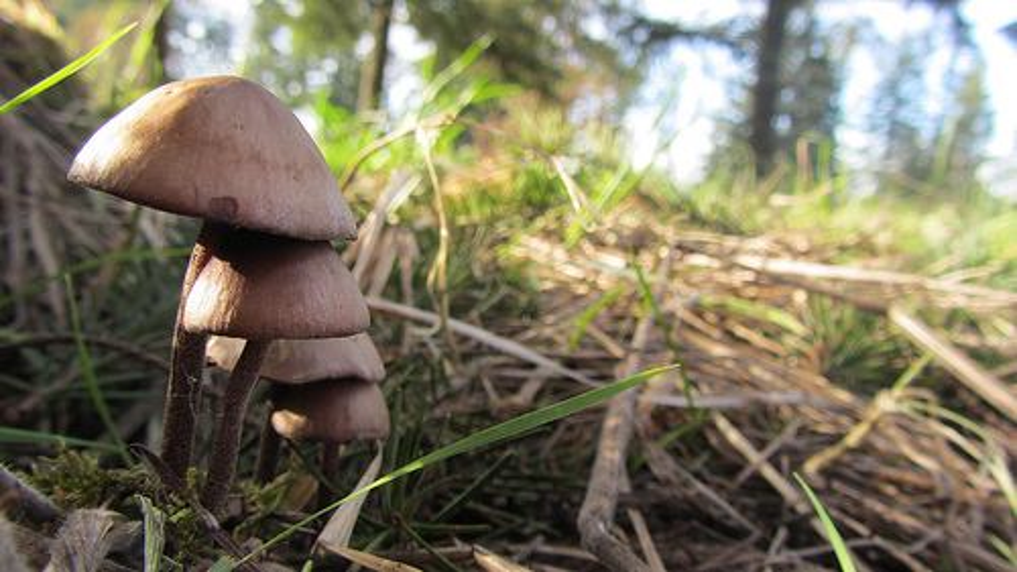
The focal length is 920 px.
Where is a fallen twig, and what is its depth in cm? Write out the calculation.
Location: (476, 336)
Edges: (367, 298), (599, 383)
Size in the image = √((599 − 367)² + (383 − 298)²) = 247 px
Physical size ≈ 7.0 cm
Depth = focal length × physical size / size in the image = 920 × 7.0 / 247 = 26.1 cm
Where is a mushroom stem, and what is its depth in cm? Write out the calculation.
Location: (186, 369)
Edges: (173, 473), (204, 224)
Size in the image = √((204 − 173)² + (473 − 224)²) = 251 px
Physical size ≈ 4.7 cm
Depth = focal length × physical size / size in the image = 920 × 4.7 / 251 = 17.2 cm
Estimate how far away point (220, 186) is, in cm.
14.5
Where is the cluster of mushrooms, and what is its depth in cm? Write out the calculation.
Location: (249, 269)
Edges: (184, 82), (326, 473)
Size in the image = √((326 − 184)² + (473 − 82)²) = 416 px
Physical size ≈ 7.1 cm
Depth = focal length × physical size / size in the image = 920 × 7.1 / 416 = 15.7 cm
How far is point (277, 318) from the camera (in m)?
0.157
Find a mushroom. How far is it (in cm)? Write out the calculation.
Location: (214, 186)
Edges: (182, 475), (222, 76)
Size in the image = √((222 − 182)² + (475 − 76)²) = 401 px
Physical size ≈ 6.5 cm
Depth = focal length × physical size / size in the image = 920 × 6.5 / 401 = 14.9 cm
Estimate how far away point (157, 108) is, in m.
0.152
